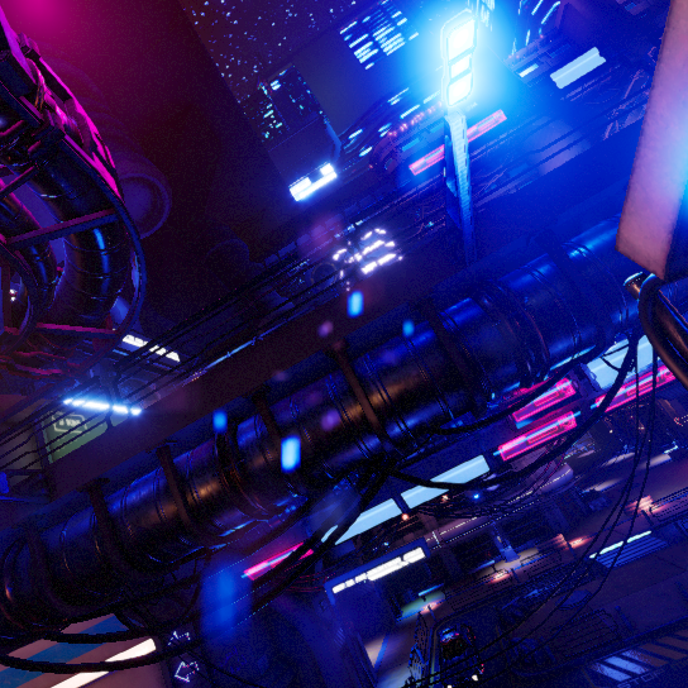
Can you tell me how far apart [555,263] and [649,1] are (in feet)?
275

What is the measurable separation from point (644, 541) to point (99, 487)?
3285 centimetres

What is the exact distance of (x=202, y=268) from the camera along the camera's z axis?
50.6 meters

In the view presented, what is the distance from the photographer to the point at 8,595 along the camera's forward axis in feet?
22.2

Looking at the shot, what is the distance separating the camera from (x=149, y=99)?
55.5 m

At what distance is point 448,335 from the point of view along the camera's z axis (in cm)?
609

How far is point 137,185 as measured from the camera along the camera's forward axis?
26.9 metres

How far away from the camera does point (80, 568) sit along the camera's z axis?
22.1ft

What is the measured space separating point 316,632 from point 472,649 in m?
8.12

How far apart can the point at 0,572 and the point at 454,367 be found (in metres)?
9.05

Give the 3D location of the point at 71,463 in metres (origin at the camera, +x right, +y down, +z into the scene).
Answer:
(-4.88, 2.15, 6.91)

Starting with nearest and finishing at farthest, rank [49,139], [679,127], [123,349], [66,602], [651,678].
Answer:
[679,127] < [49,139] < [66,602] < [651,678] < [123,349]

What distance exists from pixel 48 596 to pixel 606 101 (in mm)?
77689

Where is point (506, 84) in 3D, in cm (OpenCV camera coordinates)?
(2161, -3459, 5758)

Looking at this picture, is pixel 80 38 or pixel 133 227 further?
pixel 80 38

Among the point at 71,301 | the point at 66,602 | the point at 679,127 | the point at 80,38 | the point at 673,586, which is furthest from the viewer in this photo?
the point at 80,38

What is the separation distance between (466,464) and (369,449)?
1548cm

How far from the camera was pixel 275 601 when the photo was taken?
71.1 ft

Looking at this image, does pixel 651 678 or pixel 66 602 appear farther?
pixel 651 678

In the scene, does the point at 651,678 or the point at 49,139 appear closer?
the point at 49,139

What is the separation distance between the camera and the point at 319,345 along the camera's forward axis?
6373 mm

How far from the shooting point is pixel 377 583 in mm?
18093

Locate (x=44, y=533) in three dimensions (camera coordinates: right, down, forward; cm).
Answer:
(-579, 366, 736)
